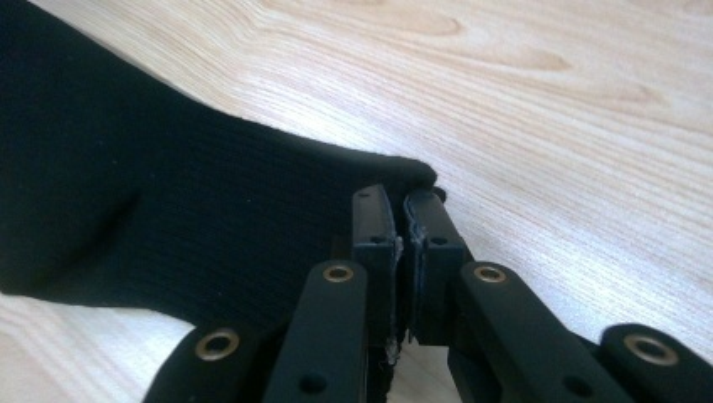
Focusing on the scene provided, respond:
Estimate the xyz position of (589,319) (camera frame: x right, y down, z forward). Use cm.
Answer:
(7.7, 3.9, 11.9)

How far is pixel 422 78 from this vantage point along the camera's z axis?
16.4 cm

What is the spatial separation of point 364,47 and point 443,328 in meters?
0.141

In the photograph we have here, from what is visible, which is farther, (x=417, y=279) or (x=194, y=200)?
(x=194, y=200)

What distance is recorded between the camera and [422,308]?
0.076 meters

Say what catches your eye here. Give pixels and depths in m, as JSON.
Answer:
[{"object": "ribbed cloth", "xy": [169, 202], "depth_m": 0.125}]

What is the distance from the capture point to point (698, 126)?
0.141m

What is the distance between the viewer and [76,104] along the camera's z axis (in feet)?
0.501

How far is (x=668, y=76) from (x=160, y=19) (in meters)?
0.246

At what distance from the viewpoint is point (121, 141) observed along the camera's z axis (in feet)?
0.465

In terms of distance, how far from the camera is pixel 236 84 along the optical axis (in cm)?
17.4

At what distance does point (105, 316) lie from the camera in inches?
5.27

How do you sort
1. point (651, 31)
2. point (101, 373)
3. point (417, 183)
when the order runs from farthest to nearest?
point (651, 31)
point (101, 373)
point (417, 183)

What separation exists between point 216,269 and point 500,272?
79 mm

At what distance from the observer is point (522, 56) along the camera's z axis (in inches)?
6.43

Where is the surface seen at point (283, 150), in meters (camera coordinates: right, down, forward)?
(-0.025, -0.018, 0.127)

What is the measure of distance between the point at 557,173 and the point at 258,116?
5.01 inches
